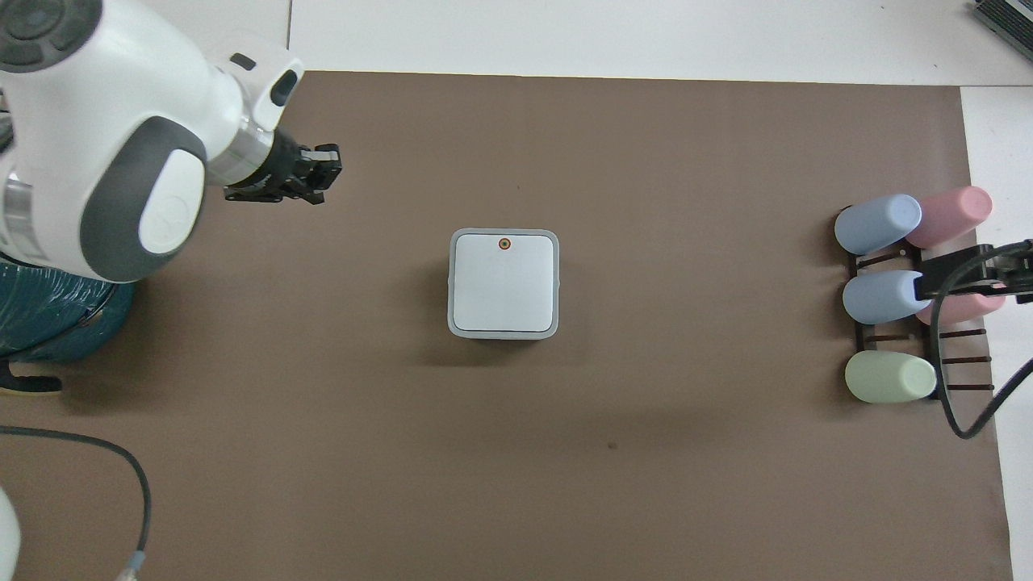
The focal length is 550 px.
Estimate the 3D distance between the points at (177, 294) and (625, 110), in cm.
78.2
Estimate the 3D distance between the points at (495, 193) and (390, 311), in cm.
25.4
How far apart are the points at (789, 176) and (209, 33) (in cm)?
100.7
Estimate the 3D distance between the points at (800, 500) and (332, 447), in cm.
72.0
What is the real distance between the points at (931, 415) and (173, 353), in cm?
119.2
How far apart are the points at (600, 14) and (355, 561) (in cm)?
97.2
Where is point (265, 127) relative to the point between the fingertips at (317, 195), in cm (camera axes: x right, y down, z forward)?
2.8, -2.2, -19.9
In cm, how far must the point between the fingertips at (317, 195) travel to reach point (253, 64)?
22.1
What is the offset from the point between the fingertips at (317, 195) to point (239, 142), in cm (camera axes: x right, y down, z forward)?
1.8, -0.4, -22.2
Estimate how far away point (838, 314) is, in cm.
88.4
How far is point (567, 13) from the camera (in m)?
0.957
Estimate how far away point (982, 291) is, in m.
0.442
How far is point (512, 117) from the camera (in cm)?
92.5
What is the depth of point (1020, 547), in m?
0.832
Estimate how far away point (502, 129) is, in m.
0.920
